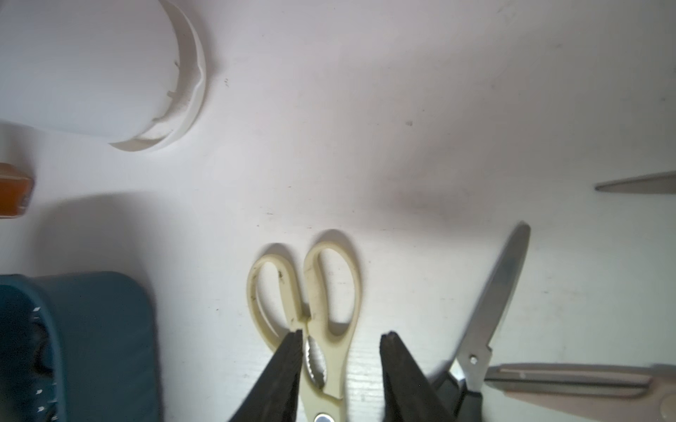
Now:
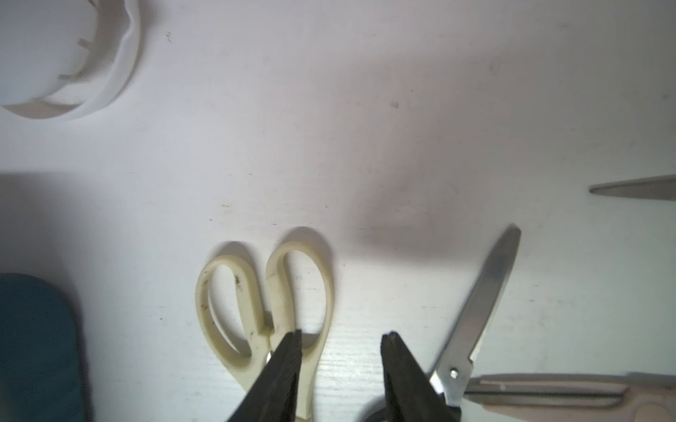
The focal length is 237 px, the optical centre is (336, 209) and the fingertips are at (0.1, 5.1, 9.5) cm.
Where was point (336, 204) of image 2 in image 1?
[361, 208]
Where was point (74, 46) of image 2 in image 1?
[163, 97]
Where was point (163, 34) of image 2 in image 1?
[222, 81]
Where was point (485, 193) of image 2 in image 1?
[494, 194]
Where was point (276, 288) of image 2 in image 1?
[313, 281]
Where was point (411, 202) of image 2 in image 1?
[426, 204]
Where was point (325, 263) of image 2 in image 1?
[354, 260]
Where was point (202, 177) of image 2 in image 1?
[251, 190]
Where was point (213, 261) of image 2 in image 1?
[260, 259]
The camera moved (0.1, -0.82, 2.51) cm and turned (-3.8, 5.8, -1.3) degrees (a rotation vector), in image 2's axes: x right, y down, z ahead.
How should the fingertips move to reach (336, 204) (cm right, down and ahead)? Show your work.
In image 1: (361, 208)
Lens distortion: small, but non-square pixels can throw off triangulation
Depth by eye ≈ 14.0 cm
Right of the camera = (x - centre x) × depth / focal length = (336 - 336) × 14.0 / 237 = 0.0 cm
Down from the camera = (y - centre y) × depth / focal length = (204 - 209) × 14.0 / 237 = -0.3 cm
From the fingertips = (right, down, depth) - fingertips = (0.0, -0.3, 14.0) - (0.1, 5.1, 9.5) = (-0.1, -5.4, 4.5) cm
Between the fingers? no
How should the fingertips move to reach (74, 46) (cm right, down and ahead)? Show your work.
In image 1: (163, 97)
Lens distortion: small
With the camera's turn undone = (163, 97) rotated by (3.8, -5.8, 1.3) degrees = (119, 61)
Disparity in x = 119 - 74 = 45 px
Pixels from centre = 119 - 336 = -217 px
Depth = (focal length × move right - pixels from centre × move ahead) / disparity = (237 × 0.1 - (-217) × 2.51) / 45 = (23.7 - (-544.67)) / 45 = 568.37 / 45 = 12.6 cm
Right of the camera ≈ -14.0 cm
Down from the camera ≈ -8.1 cm
From the fingertips = (right, down, depth) - fingertips = (-14.0, -8.1, 12.6) - (0.1, 5.1, 9.5) = (-14.1, -13.2, 3.1) cm
Between the fingers? no
